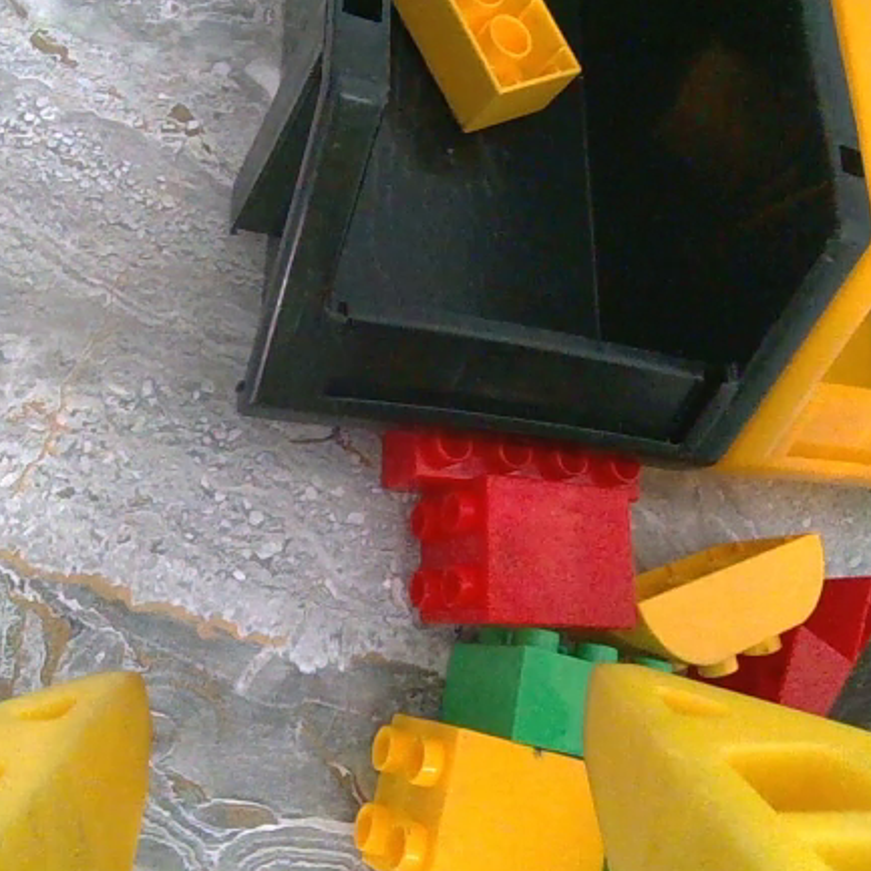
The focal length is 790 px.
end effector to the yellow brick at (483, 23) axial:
0.178 meters
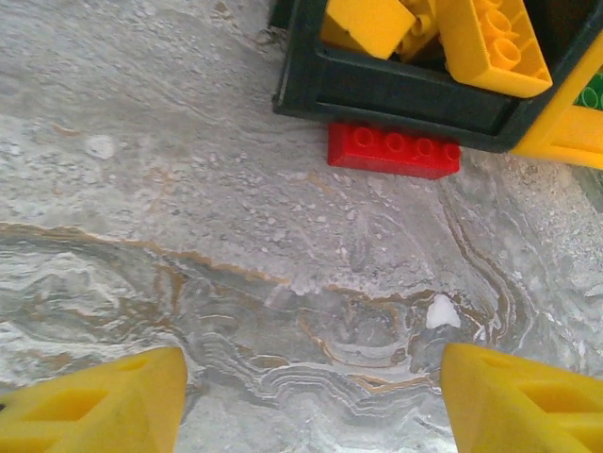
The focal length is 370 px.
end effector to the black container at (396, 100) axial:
0.094 meters
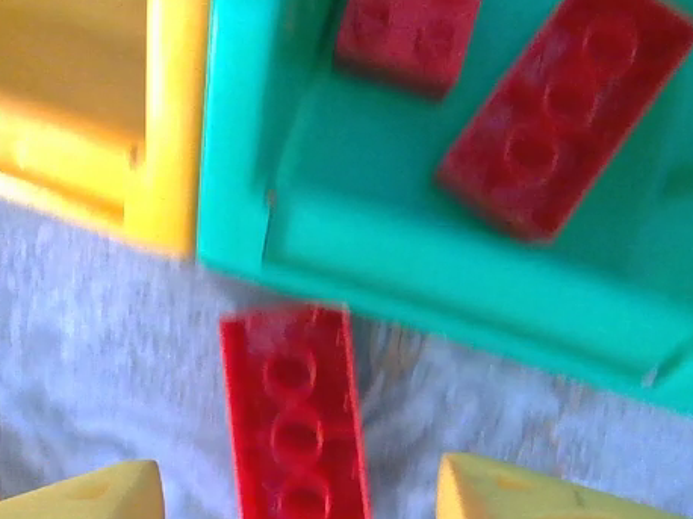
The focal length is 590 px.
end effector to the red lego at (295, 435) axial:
0.045 meters
